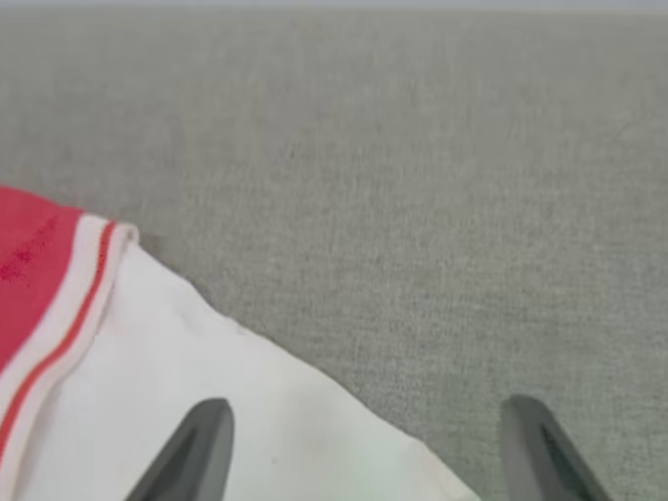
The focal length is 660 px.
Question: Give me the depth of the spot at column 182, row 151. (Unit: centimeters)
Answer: 23.6 centimetres.

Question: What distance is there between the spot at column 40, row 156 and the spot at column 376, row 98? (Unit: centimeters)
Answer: 12.3 centimetres.

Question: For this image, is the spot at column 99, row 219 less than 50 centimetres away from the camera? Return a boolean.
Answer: True

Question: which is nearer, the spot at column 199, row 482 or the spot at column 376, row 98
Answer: The spot at column 199, row 482.

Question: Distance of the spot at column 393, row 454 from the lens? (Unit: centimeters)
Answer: 15.9 centimetres.

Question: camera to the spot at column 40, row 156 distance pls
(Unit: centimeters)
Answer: 23.9 centimetres.

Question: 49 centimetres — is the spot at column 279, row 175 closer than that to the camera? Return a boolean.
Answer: True

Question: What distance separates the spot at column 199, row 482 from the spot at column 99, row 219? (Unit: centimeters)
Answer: 13.5 centimetres.

